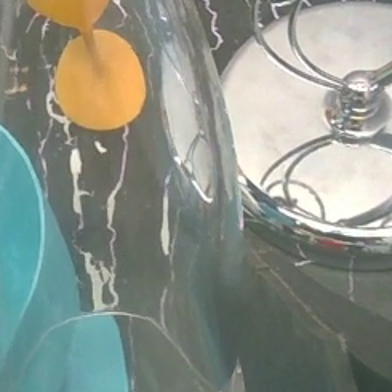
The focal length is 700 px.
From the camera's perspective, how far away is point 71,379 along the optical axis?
11.6 cm

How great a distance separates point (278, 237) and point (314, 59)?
9.4 centimetres

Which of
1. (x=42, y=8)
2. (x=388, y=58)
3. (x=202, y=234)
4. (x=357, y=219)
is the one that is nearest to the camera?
(x=42, y=8)

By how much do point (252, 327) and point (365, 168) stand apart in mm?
229

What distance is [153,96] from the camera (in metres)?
0.10

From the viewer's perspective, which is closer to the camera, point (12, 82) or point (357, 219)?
point (12, 82)

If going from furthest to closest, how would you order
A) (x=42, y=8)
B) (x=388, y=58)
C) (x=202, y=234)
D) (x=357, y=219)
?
(x=388, y=58) → (x=357, y=219) → (x=202, y=234) → (x=42, y=8)

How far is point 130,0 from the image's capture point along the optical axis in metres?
0.09

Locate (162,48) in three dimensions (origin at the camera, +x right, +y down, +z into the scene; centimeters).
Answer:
(-0.5, -2.0, 9.6)

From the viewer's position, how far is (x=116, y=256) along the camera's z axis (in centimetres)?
10.6

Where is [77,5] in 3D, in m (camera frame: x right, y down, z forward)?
(-0.016, -0.025, 0.089)

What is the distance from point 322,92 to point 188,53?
26.6 cm

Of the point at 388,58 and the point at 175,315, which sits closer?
the point at 175,315

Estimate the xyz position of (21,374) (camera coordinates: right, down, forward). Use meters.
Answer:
(-0.030, 0.030, 0.116)

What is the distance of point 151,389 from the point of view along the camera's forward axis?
0.395 feet

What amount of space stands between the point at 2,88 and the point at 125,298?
0.04 m

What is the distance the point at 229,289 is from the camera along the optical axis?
0.395 ft

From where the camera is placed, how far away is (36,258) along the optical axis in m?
0.10

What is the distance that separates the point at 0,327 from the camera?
0.11m

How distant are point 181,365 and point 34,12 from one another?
64mm

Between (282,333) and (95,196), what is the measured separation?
34mm

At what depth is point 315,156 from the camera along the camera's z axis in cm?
34.1
